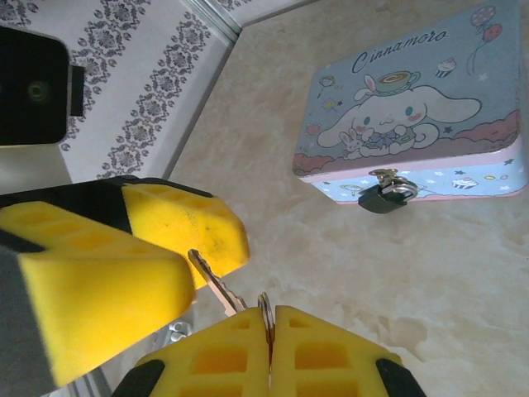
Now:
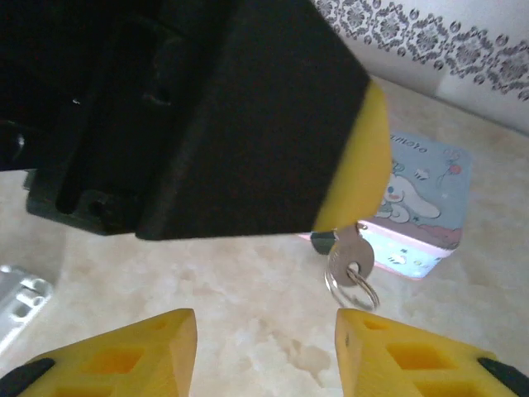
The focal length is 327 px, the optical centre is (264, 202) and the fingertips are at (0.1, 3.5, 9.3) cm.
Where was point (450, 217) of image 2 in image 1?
[497, 102]
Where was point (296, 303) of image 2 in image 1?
[373, 276]
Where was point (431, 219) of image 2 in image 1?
[470, 119]
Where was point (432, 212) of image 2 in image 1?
[469, 109]
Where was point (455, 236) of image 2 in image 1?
[510, 125]
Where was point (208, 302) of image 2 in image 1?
[295, 302]
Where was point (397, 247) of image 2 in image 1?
[449, 173]
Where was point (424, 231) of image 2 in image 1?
[463, 140]
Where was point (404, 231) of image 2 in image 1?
[437, 154]
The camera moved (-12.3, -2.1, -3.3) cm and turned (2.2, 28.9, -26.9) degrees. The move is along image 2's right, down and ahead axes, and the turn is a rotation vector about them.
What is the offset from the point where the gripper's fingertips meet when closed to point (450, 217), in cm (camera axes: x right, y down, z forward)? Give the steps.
Same point in image 1: (497, 102)
Lens distortion: small
With the camera's turn undone = (497, 102) rotated by (-2.2, -28.9, 26.9) degrees = (318, 192)
Disparity in x = 318 − 450 = -132 px
Pixels from centre = 318 − 264 = 54 px
Depth = (focal length × move right − pixels from centre × move ahead) / disparity = (327 × (-12.3) − 54 × (-3.3)) / (-132) = (-4022.1 − (-178.2)) / (-132) = -3843.9 / (-132) = 29.1 cm
Right of the camera ≈ 16.8 cm
Down from the camera ≈ 1.4 cm
From the fingertips = (right, down, depth) − fingertips = (16.8, 1.4, 29.1) − (0.1, 3.5, 9.3) = (16.7, -2.1, 19.8) cm
If I closed now, would that point be between the fingertips? no
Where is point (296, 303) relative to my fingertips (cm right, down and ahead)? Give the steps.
Same point in image 1: (373, 276)
Lens distortion: small
With the camera's turn undone = (373, 276) rotated by (-2.2, -28.9, 26.9) degrees = (161, 291)
Disparity in x = 161 − 296 = -135 px
Pixels from centre = 161 − 264 = -103 px
Depth = (focal length × move right − pixels from centre × move ahead) / disparity = (327 × (-12.3) − (-103) × (-3.3)) / (-135) = (-4022.1 − 339.9) / (-135) = -4362 / (-135) = 32.3 cm
Right of the camera = (x − centre x) × depth / focal length = (296 − 264) × 32.3 / 327 = 3.2 cm
Down from the camera = (y − centre y) × depth / focal length = (303 − 202) × 32.3 / 327 = 10.0 cm
From the fingertips = (right, down, depth) − fingertips = (3.2, 10.0, 32.3) − (0.1, 3.5, 9.3) = (3.1, 6.5, 23.0) cm
If I closed now, would that point be between the fingertips? no
